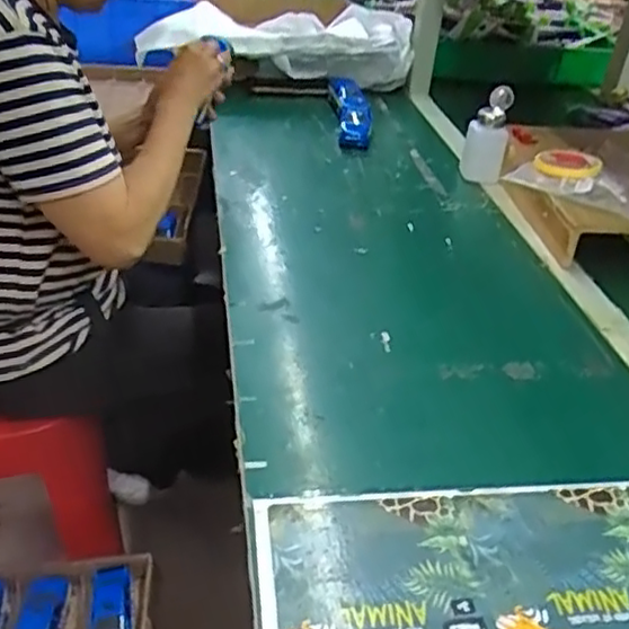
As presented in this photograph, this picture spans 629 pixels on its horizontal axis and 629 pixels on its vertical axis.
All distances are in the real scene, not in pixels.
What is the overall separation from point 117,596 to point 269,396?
1.438ft

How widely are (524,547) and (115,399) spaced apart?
68.0 centimetres

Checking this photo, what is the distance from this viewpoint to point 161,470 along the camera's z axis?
1.23 m

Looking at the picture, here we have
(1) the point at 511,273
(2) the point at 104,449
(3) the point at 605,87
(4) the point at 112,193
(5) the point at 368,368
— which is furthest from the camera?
(3) the point at 605,87

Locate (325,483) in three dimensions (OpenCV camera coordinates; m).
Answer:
(0.009, 0.136, 0.590)

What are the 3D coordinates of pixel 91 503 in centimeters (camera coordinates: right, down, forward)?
(-36.9, 31.3, 120.2)

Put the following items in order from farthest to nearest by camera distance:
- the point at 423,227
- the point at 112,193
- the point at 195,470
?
the point at 195,470
the point at 423,227
the point at 112,193

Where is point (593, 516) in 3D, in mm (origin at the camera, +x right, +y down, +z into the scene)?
(218, 158, 575)

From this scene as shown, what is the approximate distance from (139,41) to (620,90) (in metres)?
0.97

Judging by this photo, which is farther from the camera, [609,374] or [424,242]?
[424,242]

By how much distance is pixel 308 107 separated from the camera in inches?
52.80

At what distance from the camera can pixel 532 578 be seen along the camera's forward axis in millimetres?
522

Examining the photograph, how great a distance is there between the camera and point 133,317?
103.6 cm

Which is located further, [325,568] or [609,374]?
[609,374]

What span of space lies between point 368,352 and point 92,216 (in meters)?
0.35

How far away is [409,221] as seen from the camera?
966 millimetres

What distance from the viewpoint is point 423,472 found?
1.951ft

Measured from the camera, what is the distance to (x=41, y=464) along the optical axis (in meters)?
1.02

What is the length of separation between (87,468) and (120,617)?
0.30 metres

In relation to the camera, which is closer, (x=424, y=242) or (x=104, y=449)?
(x=424, y=242)

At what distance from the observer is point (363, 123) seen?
1.22 meters

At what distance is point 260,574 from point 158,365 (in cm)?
60.6

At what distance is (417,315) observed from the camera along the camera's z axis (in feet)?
2.58
